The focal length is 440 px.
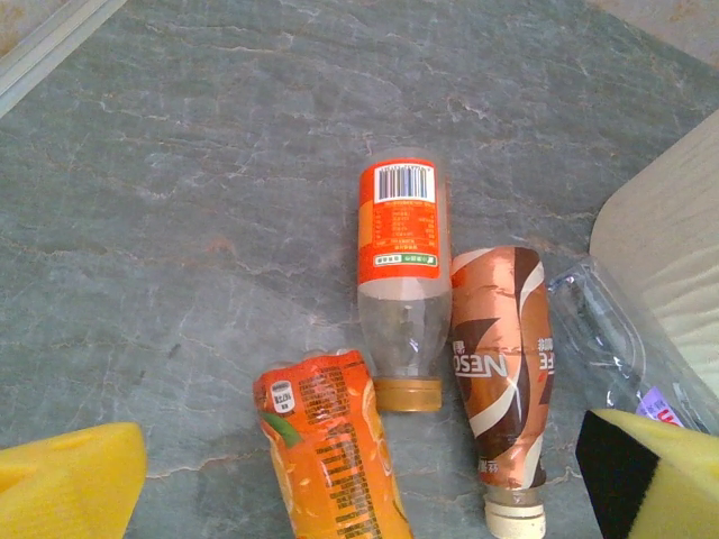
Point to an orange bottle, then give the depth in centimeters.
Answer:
(331, 449), 20.5 centimeters

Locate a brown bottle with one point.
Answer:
(502, 371)

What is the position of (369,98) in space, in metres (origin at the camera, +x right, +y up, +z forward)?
(0.012, 0.142, 0.362)

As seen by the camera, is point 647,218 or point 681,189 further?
point 647,218

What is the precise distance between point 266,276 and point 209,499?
0.134 meters

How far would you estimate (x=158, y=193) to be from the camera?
0.298m

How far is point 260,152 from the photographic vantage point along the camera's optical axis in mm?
324

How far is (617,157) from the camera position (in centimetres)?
39.3

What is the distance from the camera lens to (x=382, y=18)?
39.8 centimetres

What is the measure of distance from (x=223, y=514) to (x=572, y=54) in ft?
1.605

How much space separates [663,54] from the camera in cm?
45.9

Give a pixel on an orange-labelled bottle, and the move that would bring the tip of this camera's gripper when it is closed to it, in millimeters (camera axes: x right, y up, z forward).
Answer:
(401, 281), offset (26, 29, 156)

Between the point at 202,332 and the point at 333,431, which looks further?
the point at 202,332

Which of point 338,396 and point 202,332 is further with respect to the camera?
point 202,332

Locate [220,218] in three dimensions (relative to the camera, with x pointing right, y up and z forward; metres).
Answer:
(-0.091, 0.035, 0.300)

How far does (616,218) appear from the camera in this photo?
328 millimetres

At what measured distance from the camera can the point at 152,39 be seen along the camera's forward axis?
13.44 inches

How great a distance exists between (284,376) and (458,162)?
9.08 inches

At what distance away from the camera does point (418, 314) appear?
0.249 metres

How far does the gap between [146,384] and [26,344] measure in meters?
0.072
